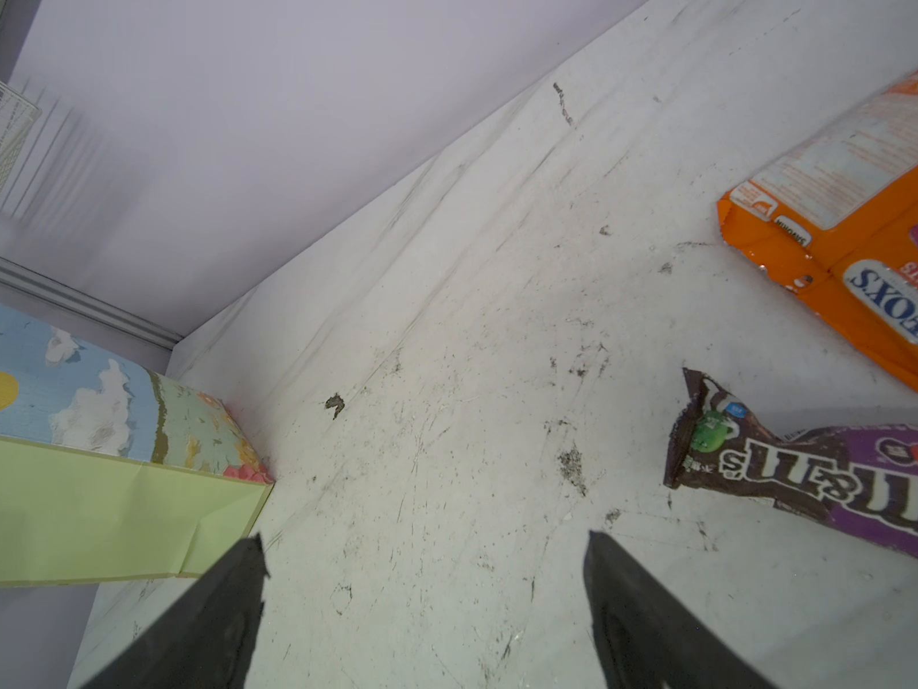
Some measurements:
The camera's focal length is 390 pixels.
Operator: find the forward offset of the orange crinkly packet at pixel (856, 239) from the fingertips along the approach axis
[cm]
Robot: 12.3cm
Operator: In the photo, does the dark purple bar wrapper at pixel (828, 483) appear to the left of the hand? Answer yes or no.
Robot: no
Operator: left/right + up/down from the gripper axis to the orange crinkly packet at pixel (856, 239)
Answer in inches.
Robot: right 8.5in and up 1.6in
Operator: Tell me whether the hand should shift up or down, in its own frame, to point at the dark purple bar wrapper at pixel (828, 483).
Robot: down
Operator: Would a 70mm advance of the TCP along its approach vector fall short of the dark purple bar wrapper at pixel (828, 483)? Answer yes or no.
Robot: no
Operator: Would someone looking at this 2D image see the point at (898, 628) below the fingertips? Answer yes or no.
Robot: yes
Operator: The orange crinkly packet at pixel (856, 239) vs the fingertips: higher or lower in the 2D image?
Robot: higher
